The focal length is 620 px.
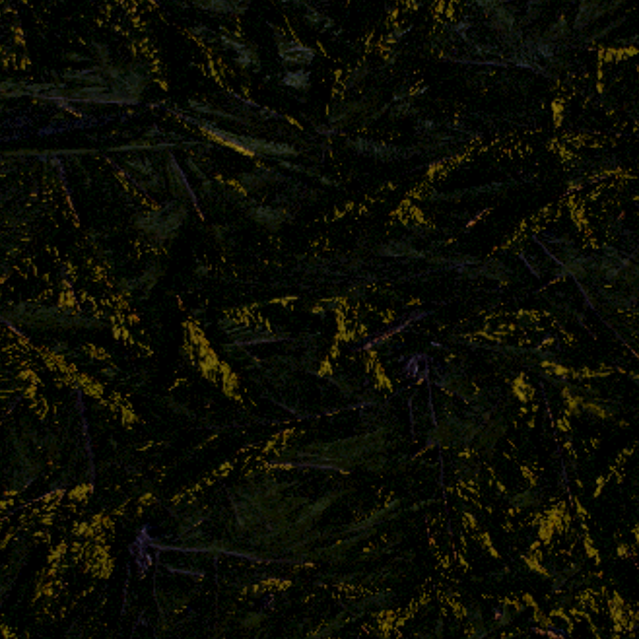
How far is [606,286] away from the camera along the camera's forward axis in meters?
1.07

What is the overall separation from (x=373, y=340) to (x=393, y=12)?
128cm

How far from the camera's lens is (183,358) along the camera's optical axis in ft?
5.99

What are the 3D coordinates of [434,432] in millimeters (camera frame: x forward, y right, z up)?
(1587, 307, -302)

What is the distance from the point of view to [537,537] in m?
1.49

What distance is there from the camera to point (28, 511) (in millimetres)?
1615

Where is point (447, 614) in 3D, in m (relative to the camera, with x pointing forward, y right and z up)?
(1.26, 0.28, -0.64)

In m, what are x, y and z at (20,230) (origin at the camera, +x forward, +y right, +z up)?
(1.44, -0.59, 0.17)

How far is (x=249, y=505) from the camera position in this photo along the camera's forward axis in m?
1.37

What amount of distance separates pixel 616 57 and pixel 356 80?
817mm

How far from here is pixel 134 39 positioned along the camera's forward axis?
62.4 inches

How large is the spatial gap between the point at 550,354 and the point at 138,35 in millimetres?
1273

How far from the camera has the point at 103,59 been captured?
1887 mm

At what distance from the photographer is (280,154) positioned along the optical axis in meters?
1.60

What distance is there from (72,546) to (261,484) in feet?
1.50

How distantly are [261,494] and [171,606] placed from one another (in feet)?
0.98

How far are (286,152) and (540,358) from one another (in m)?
1.06

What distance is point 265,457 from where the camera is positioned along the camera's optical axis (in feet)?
5.02
